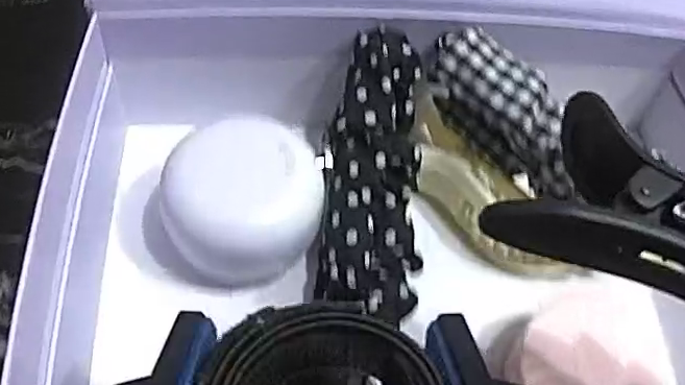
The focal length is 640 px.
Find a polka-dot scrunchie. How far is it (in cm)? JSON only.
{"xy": [363, 262], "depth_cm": 18.4}
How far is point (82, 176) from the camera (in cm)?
18.3
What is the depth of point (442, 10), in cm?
20.4
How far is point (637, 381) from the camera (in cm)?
16.4
